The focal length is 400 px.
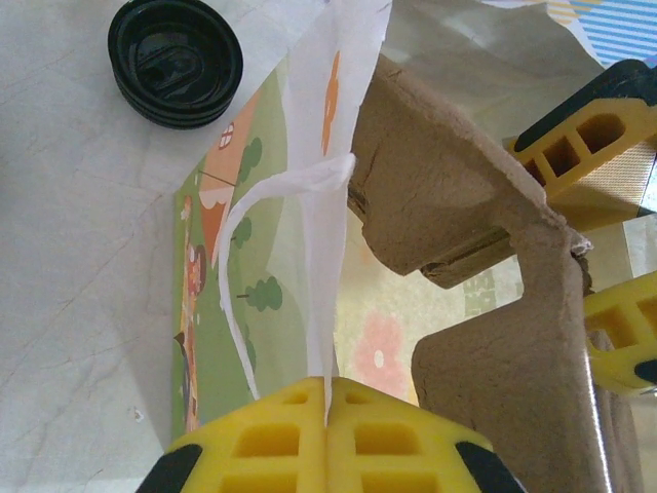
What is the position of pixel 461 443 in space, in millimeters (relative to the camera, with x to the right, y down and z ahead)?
(22, 30, 62)

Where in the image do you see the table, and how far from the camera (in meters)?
[82,257], 0.278 meters

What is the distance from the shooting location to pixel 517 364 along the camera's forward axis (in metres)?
0.090

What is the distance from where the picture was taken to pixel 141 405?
0.283 m

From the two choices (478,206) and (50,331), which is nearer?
(478,206)

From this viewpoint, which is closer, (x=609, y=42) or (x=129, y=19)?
(x=129, y=19)

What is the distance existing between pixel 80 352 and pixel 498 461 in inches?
11.28

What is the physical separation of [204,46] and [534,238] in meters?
0.294

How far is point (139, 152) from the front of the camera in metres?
0.306

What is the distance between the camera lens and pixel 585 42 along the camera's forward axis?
524 millimetres

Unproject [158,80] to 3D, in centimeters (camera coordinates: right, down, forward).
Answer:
(-11.9, -12.2, 29.1)

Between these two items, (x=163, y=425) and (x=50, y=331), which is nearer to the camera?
(x=50, y=331)

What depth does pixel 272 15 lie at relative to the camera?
38.1cm

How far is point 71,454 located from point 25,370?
6.2 cm

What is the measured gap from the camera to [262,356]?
14.9cm

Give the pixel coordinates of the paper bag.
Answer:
(205, 298)

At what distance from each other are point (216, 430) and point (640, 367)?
101 millimetres

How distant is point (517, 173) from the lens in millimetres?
98

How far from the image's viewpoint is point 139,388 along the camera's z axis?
283mm
